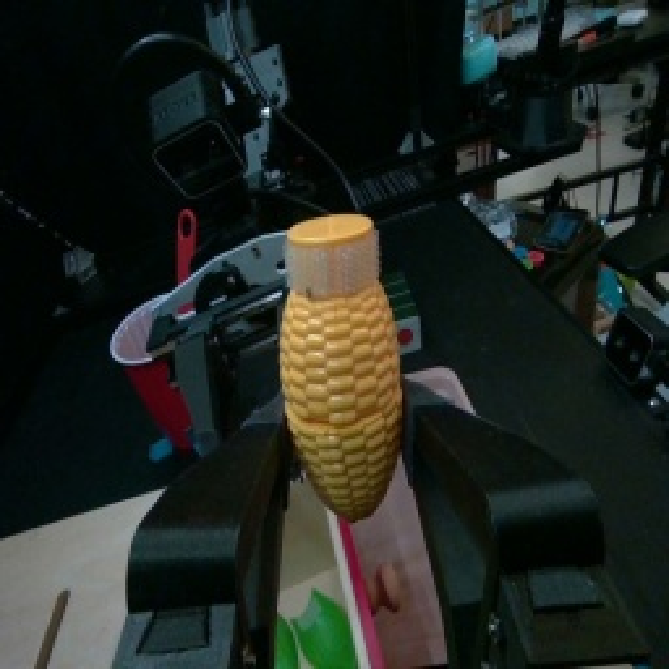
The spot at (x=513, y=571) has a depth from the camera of 2.8 inches.
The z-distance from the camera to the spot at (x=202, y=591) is 2.7 inches.
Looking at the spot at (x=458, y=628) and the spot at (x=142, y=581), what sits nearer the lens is the spot at (x=142, y=581).
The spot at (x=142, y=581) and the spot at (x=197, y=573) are 0.4 inches apart.
